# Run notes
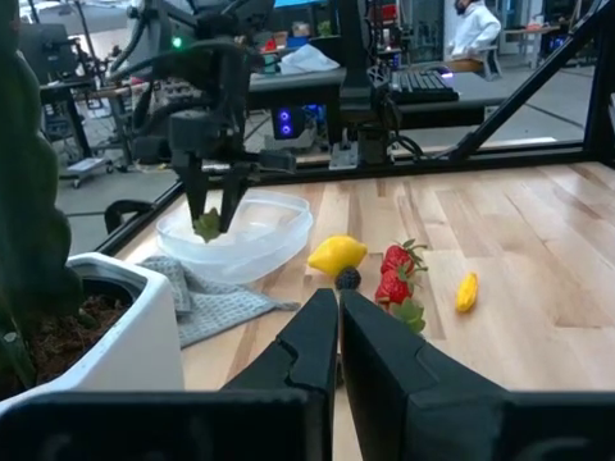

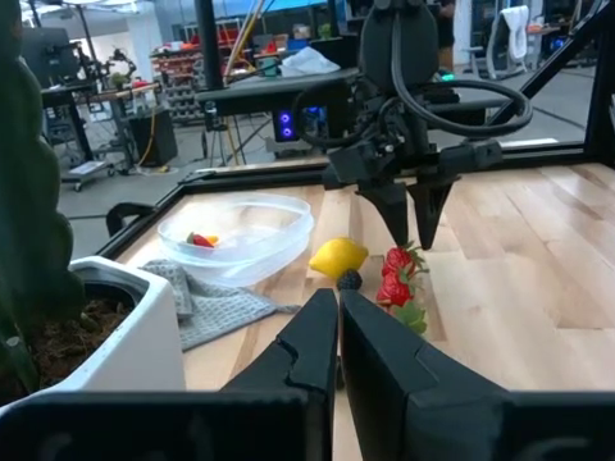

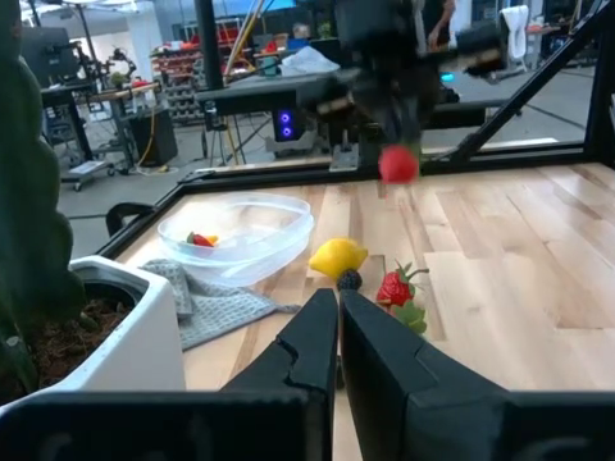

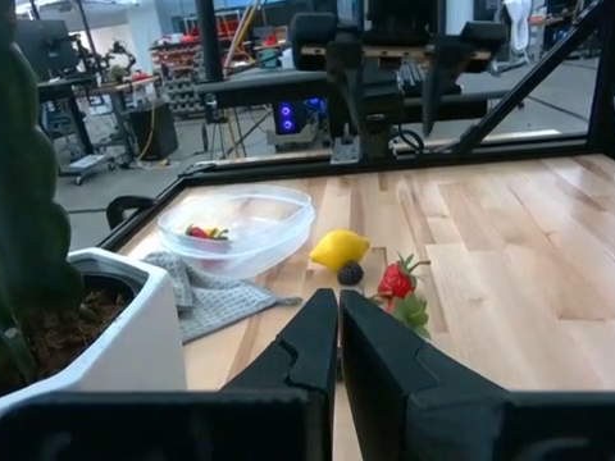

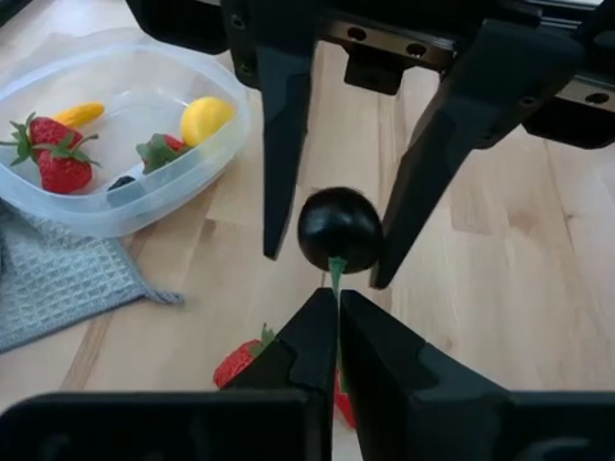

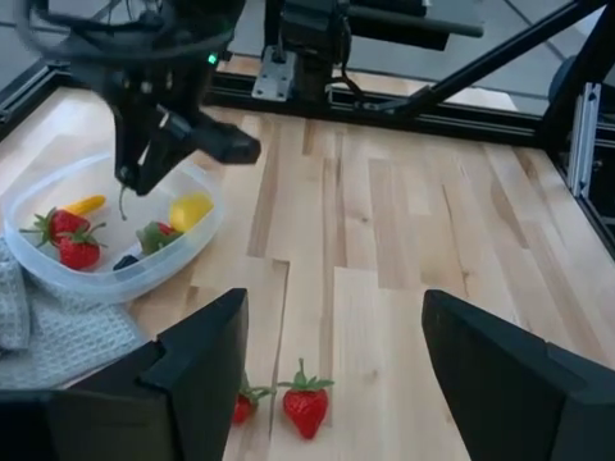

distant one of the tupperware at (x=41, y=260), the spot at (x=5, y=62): the spot at (x=5, y=62)
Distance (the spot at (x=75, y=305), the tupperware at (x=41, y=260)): 51 mm
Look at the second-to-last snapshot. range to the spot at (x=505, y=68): 114 mm
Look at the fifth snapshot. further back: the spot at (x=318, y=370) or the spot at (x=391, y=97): the spot at (x=391, y=97)
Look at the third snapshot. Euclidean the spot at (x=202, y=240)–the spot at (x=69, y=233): 300 mm
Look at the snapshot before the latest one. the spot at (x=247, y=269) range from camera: 283 mm
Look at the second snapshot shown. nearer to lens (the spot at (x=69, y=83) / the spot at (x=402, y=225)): the spot at (x=402, y=225)
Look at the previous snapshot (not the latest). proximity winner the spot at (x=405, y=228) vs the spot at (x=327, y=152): the spot at (x=405, y=228)
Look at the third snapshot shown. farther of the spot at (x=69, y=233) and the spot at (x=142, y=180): the spot at (x=142, y=180)
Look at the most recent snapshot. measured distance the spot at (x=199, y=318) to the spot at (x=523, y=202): 565 mm
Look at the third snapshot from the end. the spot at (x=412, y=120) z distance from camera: 1053 mm
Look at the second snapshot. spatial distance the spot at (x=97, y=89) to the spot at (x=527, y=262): 4536 mm
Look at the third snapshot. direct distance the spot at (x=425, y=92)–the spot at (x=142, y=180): 3817 mm
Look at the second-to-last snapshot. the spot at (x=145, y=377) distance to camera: 234 mm
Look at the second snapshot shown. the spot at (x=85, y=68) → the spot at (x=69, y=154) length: 851 mm
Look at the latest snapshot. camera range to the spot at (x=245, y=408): 302 mm
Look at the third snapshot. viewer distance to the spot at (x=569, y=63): 662 mm
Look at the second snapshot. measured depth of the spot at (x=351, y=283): 414 mm
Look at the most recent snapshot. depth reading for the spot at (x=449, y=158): 609 mm
